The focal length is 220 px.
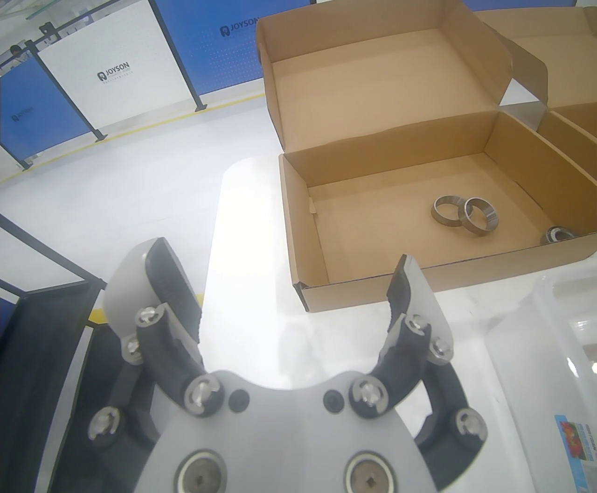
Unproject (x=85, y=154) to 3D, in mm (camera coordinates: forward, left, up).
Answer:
(2575, 2504, 1126)

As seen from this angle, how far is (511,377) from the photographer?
0.578 feet

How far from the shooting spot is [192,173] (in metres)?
1.816

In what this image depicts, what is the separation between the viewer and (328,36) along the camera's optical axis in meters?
0.360

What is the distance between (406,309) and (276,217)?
274 mm

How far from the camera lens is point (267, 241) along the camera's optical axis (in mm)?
323

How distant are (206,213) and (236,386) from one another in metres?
1.548

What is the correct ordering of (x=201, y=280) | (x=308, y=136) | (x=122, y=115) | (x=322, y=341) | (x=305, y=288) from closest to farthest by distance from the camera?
1. (x=305, y=288)
2. (x=322, y=341)
3. (x=308, y=136)
4. (x=201, y=280)
5. (x=122, y=115)

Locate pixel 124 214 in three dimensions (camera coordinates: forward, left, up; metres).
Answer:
(1.669, 1.270, 0.242)

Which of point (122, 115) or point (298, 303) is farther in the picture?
point (122, 115)

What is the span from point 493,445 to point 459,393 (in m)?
0.171

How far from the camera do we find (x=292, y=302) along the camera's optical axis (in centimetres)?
26.1

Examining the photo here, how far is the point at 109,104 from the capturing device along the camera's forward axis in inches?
98.95

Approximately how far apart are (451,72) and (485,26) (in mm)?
69

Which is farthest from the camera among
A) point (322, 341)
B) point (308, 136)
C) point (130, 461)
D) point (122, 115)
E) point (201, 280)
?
point (122, 115)

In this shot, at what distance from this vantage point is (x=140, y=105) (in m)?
2.573

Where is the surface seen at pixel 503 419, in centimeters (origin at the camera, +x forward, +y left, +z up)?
(16.0, -17.2, -13.9)

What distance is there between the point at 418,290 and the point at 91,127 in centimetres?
393.4

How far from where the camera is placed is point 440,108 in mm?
301

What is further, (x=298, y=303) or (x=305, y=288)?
(x=298, y=303)

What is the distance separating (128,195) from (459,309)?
7.367ft

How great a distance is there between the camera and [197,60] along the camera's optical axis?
226.6 cm

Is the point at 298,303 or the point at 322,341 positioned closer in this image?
the point at 322,341
